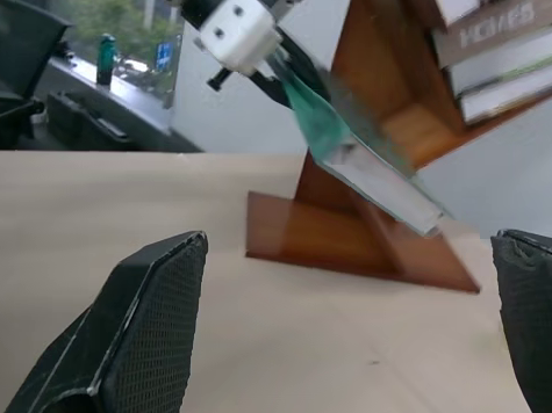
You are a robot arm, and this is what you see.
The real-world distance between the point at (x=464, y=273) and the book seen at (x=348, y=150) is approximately 26.1 centimetres.
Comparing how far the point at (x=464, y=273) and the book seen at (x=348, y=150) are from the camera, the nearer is the book seen at (x=348, y=150).
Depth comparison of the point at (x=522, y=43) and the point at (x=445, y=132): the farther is the point at (x=445, y=132).
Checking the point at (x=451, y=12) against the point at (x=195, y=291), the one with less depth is the point at (x=195, y=291).
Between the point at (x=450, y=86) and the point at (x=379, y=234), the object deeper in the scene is the point at (x=379, y=234).
